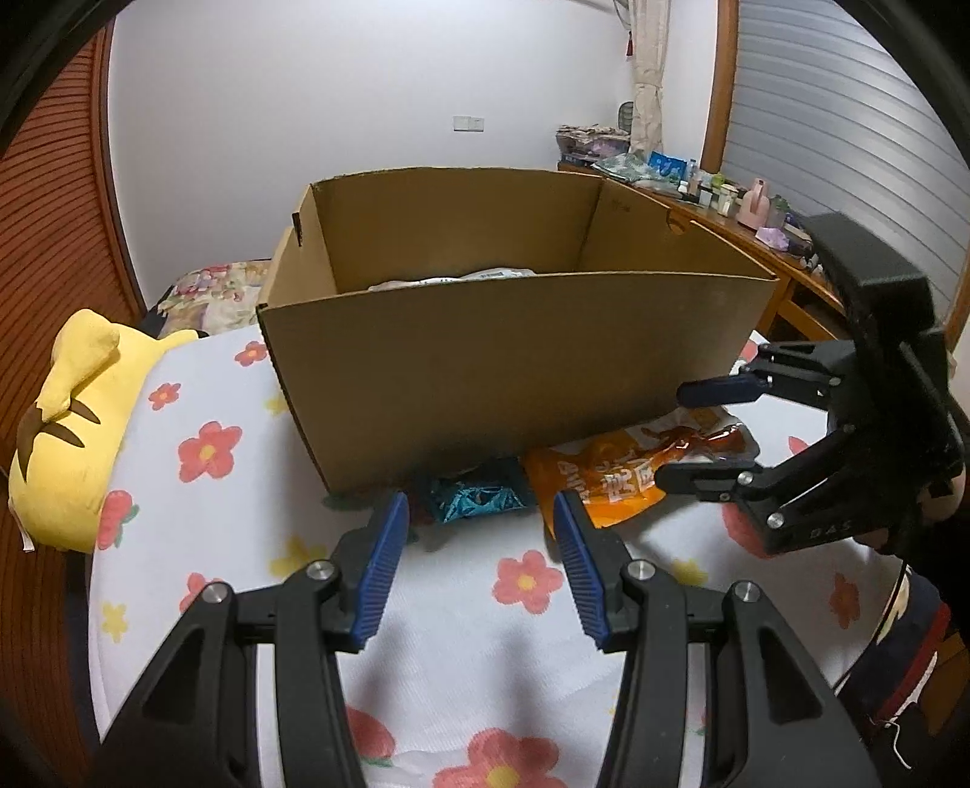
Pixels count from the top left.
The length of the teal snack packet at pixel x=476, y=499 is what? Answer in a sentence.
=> Physically, the teal snack packet at pixel x=476, y=499 is about 59 mm in length.
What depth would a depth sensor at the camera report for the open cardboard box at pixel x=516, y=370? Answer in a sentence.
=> From the lens, the open cardboard box at pixel x=516, y=370 is about 151 mm away.
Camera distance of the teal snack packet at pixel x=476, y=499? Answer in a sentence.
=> The teal snack packet at pixel x=476, y=499 lies at roughly 177 mm from the camera.
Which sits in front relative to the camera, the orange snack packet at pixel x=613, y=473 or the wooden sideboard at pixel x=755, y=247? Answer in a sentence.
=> Between the orange snack packet at pixel x=613, y=473 and the wooden sideboard at pixel x=755, y=247, the lens is nearest to the orange snack packet.
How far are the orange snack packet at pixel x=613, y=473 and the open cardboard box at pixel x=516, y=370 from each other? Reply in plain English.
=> Straight-line distance, the orange snack packet at pixel x=613, y=473 to the open cardboard box at pixel x=516, y=370: 85 mm.
